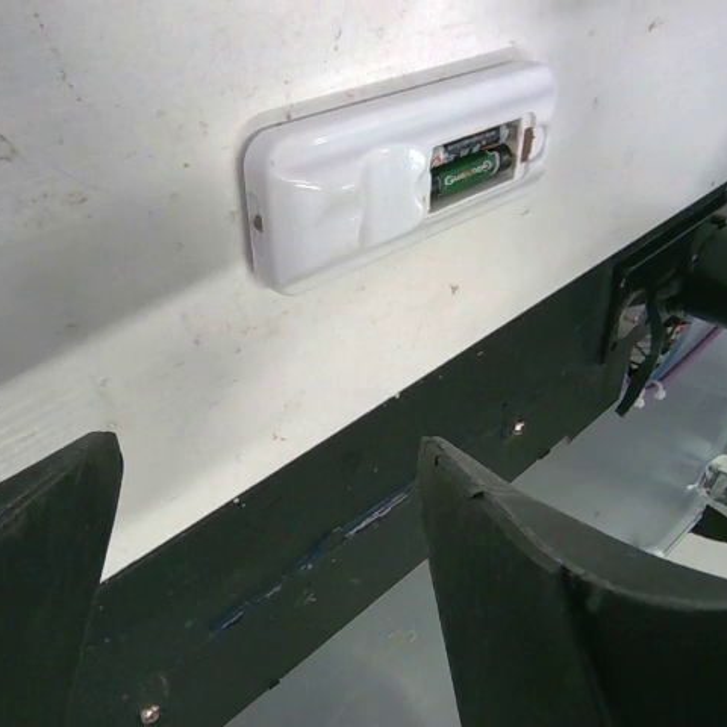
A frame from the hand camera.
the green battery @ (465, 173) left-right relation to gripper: right
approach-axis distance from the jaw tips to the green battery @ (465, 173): 11 centimeters
